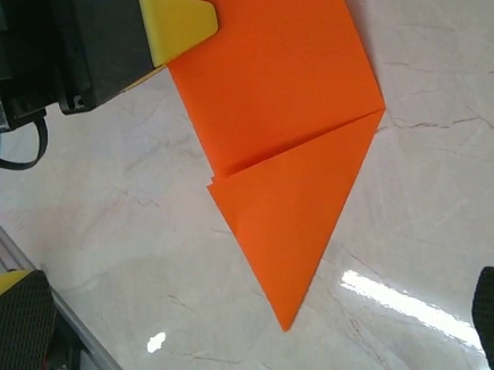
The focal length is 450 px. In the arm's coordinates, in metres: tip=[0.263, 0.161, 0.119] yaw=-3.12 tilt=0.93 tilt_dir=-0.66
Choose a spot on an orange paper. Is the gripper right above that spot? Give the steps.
Orange paper: pixel (279, 93)
Where the gripper would land: (472, 227)
Gap right in the image ≈ -0.080 m
Gap up in the image ≈ 0.059 m
Image right, in the arm's axes = (cos(yaw), sin(yaw)) = (cos(-3.12), sin(-3.12)) = (-1.000, -0.022)
Image up, in the arm's axes = (-sin(yaw), cos(yaw)) = (0.022, -1.000)
Move = gap right × image right + gap up × image up = -0.080 × (-1.000, -0.022) + 0.059 × (0.022, -1.000) = (0.081, -0.057) m
New position = tip + move = (0.263, 0.161) + (0.081, -0.057) = (0.344, 0.104) m
Length of the move = √(0.081² + (-0.057)²) = 0.099 m
Lined up (within 0.02 m)? 0.099 ≥ 0.02, so no
